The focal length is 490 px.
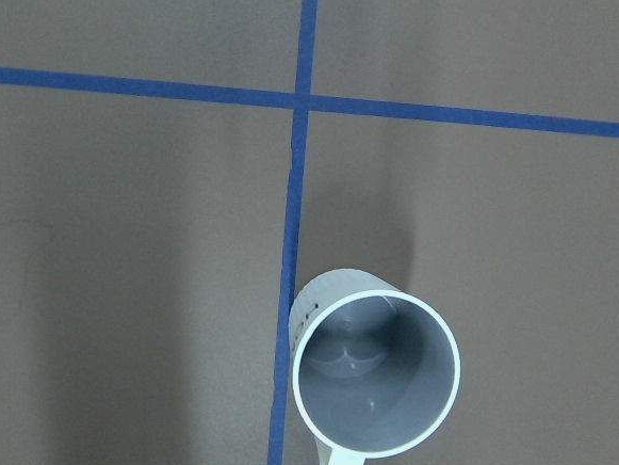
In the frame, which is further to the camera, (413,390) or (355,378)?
(355,378)

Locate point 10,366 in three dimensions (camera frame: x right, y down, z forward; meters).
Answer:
(-0.195, 0.087, 0.318)

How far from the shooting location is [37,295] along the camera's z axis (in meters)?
0.315

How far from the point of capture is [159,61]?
0.308 m

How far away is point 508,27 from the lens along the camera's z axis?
326 mm

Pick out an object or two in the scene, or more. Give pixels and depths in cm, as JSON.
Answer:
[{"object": "cup", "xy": [376, 375], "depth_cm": 31.7}]

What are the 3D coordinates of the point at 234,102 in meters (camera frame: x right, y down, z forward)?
(-0.048, -0.083, 0.315)

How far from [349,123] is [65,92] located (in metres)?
0.180

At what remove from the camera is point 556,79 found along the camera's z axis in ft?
1.092

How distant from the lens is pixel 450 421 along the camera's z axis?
350mm

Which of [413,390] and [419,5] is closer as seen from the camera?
[413,390]

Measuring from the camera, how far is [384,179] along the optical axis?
1.079 ft

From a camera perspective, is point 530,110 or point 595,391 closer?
point 530,110

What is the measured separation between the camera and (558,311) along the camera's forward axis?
349 mm

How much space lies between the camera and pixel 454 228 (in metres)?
0.336

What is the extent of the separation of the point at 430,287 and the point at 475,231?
4.9cm

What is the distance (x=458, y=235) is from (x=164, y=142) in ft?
0.670

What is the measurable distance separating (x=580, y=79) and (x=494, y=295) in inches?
6.18
